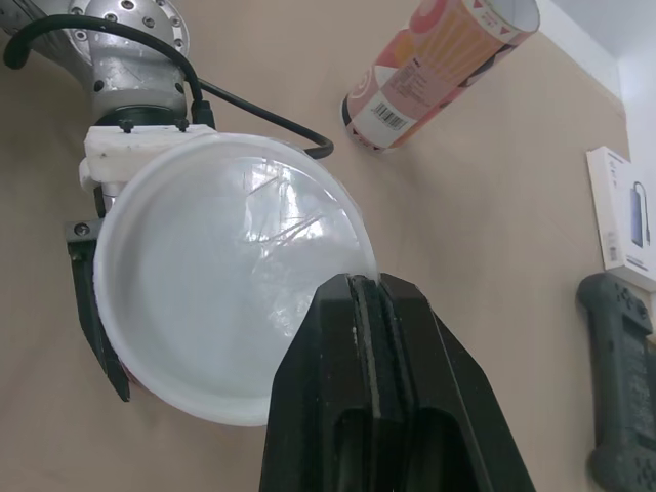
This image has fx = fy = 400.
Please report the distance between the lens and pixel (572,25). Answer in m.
Roughly 0.71m
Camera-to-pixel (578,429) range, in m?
Roughly 0.41m
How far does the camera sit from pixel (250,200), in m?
Roughly 0.11m
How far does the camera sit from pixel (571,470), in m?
Roughly 0.38m
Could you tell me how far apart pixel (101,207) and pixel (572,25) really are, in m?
Roughly 0.84m
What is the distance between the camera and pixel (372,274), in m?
Roughly 0.11m
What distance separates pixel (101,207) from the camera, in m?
Roughly 0.19m
